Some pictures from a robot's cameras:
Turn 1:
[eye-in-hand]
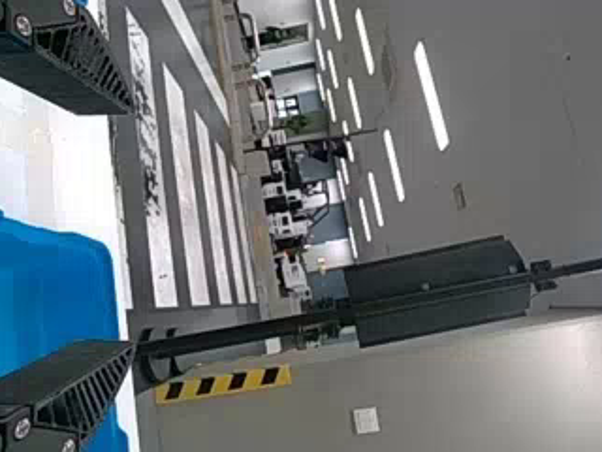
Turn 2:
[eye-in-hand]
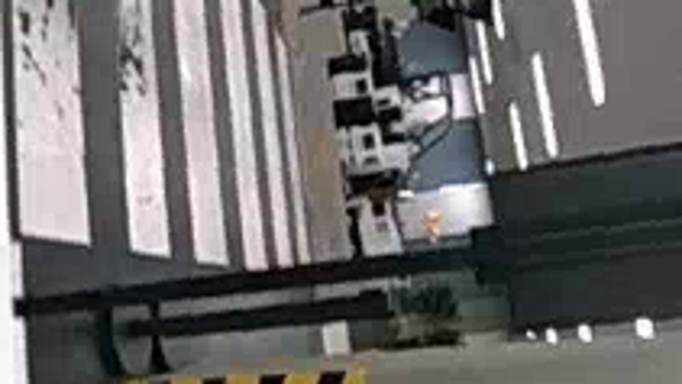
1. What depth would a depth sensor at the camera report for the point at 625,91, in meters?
~5.87 m
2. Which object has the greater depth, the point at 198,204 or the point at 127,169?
The point at 198,204
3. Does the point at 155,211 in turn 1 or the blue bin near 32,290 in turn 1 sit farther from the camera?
The point at 155,211 in turn 1
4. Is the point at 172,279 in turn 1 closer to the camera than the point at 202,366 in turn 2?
No
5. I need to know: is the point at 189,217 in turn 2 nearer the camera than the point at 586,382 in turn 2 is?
No
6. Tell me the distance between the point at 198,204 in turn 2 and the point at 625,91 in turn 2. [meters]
~3.90 m
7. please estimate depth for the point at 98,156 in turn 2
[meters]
~2.30 m
